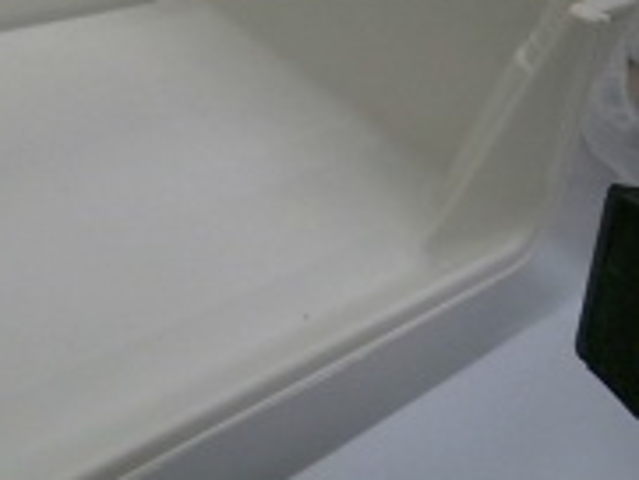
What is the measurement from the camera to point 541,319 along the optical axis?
231 mm

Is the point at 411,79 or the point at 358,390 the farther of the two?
the point at 411,79

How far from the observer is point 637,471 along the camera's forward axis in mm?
201

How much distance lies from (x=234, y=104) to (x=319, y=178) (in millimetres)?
46

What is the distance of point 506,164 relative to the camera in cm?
21.2

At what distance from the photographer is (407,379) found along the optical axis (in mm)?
204

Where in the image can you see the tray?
(390, 8)

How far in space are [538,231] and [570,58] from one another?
0.143 feet

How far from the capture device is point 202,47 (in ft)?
0.970

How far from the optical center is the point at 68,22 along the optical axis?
0.945 ft

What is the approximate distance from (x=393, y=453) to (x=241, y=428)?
1.39 inches

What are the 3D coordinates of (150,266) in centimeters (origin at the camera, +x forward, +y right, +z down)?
(20.6, -4.6, 0.7)

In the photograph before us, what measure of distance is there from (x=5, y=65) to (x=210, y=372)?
14.6cm

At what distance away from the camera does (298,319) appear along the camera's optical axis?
206 millimetres

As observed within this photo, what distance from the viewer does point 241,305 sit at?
0.205 metres

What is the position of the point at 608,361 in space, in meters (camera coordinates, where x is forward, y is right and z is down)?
(0.102, 0.034, 0.014)

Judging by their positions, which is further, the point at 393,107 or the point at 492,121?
the point at 393,107

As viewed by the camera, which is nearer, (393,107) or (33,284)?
(33,284)
